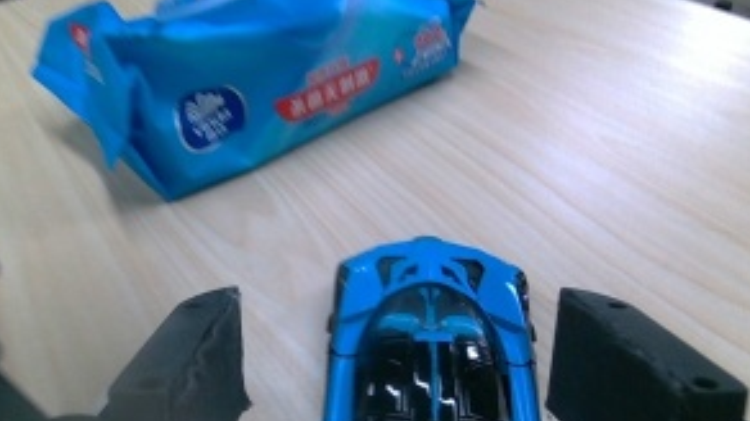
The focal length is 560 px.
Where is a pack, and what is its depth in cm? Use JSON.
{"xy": [255, 73], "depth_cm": 25.0}
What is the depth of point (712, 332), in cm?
20.0
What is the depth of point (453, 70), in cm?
33.0
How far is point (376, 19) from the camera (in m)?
0.269
